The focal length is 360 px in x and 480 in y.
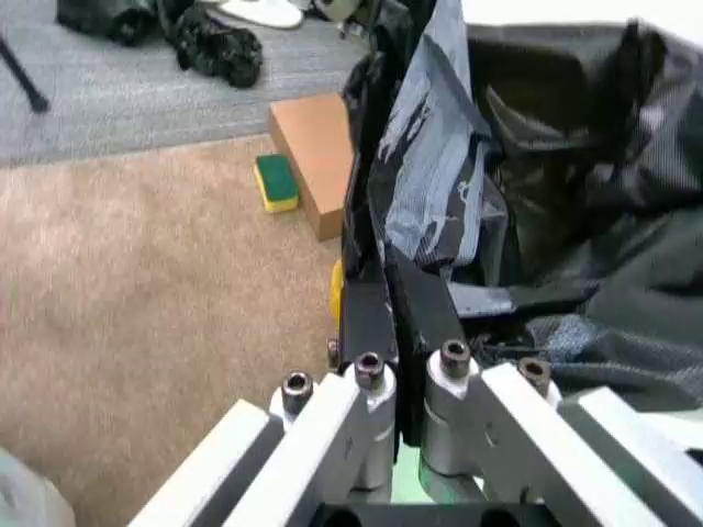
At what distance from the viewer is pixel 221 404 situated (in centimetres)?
50.5

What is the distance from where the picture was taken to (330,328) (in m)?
0.615

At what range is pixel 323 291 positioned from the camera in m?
0.646

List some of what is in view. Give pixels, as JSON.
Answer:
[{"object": "garbage bag", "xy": [439, 210]}, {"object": "green sponge", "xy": [277, 181]}]

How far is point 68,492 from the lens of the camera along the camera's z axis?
0.411 meters

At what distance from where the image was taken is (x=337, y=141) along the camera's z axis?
2.542 ft
